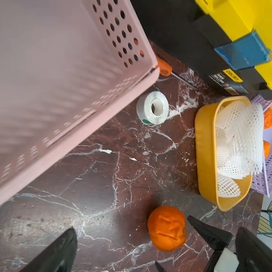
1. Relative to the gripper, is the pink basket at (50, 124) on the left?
Yes
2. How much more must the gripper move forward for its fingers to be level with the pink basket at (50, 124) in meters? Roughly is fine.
0.14 m
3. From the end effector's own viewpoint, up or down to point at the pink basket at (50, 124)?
Up
